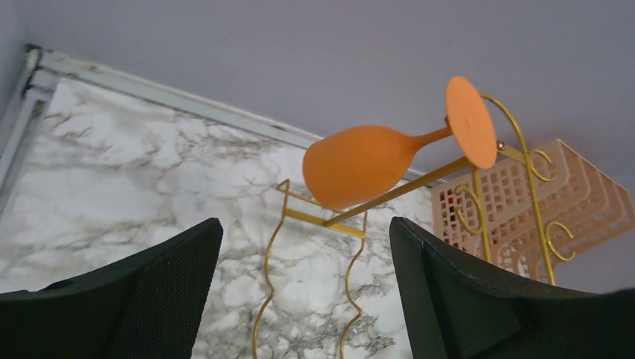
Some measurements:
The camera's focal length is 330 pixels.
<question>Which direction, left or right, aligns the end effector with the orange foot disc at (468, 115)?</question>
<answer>right</answer>
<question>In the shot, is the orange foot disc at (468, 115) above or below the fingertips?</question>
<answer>above</answer>
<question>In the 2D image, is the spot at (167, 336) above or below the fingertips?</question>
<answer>below</answer>
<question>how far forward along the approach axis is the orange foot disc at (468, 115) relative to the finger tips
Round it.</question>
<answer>about 12 centimeters</answer>
